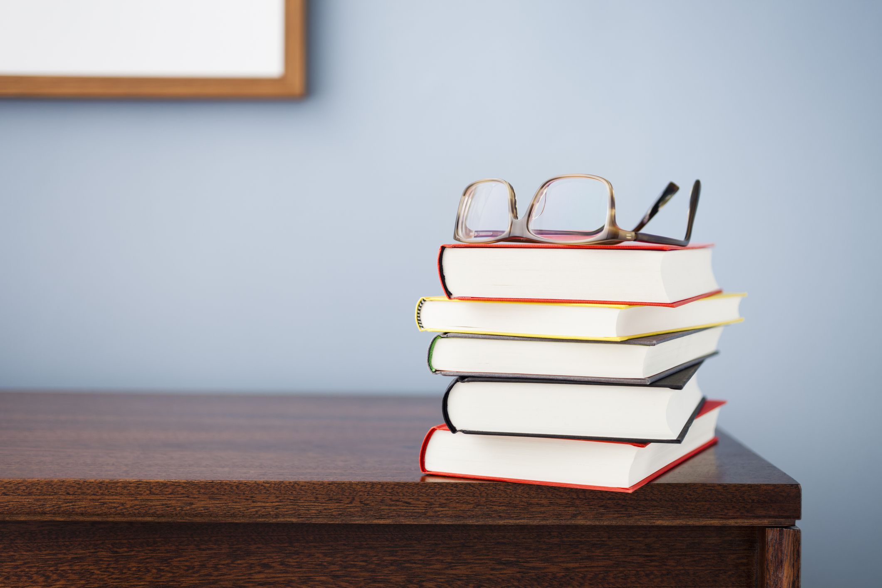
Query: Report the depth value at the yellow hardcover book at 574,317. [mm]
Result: I'd say 556 millimeters.
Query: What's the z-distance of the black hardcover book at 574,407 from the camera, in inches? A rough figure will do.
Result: It's 22 inches away.
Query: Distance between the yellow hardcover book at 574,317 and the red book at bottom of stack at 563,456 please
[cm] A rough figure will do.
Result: Roughly 9 centimeters.
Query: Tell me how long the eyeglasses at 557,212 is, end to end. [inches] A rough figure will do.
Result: 6 inches or so.
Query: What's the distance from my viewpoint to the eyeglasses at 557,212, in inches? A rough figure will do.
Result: Close to 24 inches.
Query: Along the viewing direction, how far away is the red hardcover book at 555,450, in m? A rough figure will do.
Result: Close to 0.57 meters.
